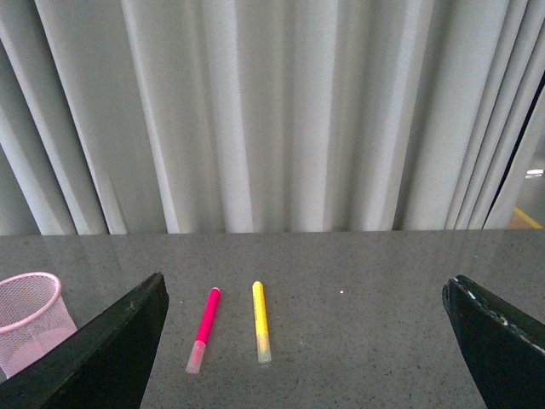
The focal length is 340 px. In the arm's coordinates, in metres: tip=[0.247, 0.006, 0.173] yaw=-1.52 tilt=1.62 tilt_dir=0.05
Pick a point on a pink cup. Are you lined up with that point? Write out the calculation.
Pink cup: pixel (37, 323)
Going straight down, the gripper lands: below the image
Offset right in the image ≈ -0.262 m
Offset up in the image ≈ 0.181 m
Image right, in the arm's axes = (cos(yaw), sin(yaw)) = (cos(-1.52), sin(-1.52)) = (0.051, -0.999)
Image up, in the arm's axes = (-sin(yaw), cos(yaw)) = (0.999, 0.051)
Move = offset right · image right + offset up · image up = -0.262 · (0.051, -0.999) + 0.181 · (0.999, 0.051) = (0.167, 0.271) m
New position = tip + move = (0.247, 0.006) + (0.167, 0.271) = (0.414, 0.277) m
Distance to move = √(0.167² + 0.271²) = 0.318 m
Lined up (within 0.02 m)? 0.318 ≥ 0.02, so no
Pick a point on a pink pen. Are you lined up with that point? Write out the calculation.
Pink pen: pixel (201, 340)
Going straight down, the gripper lands: below the image
Offset right in the image ≈ -0.108 m
Offset up in the image ≈ 0.228 m
Image right, in the arm's axes = (cos(yaw), sin(yaw)) = (cos(-1.52), sin(-1.52)) = (0.051, -0.999)
Image up, in the arm's axes = (-sin(yaw), cos(yaw)) = (0.999, 0.051)
Move = offset right · image right + offset up · image up = -0.108 · (0.051, -0.999) + 0.228 · (0.999, 0.051) = (0.222, 0.120) m
New position = tip + move = (0.247, 0.006) + (0.222, 0.120) = (0.469, 0.126) m
Distance to move = √(0.222² + 0.120²) = 0.252 m
Lined up (within 0.02 m)? 0.252 ≥ 0.02, so no
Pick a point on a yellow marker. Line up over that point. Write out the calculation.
Yellow marker: pixel (260, 313)
Going straight down, the gripper lands: below the image
Offset right in the image ≈ -0.034 m
Offset up in the image ≈ 0.270 m
Image right, in the arm's axes = (cos(yaw), sin(yaw)) = (cos(-1.52), sin(-1.52)) = (0.051, -0.999)
Image up, in the arm's axes = (-sin(yaw), cos(yaw)) = (0.999, 0.051)
Move = offset right · image right + offset up · image up = -0.034 · (0.051, -0.999) + 0.270 · (0.999, 0.051) = (0.268, 0.048) m
New position = tip + move = (0.247, 0.006) + (0.268, 0.048) = (0.515, 0.054) m
Distance to move = √(0.268² + 0.048²) = 0.272 m
Lined up before the move (within 0.02 m)? 0.272 ≥ 0.02, so no
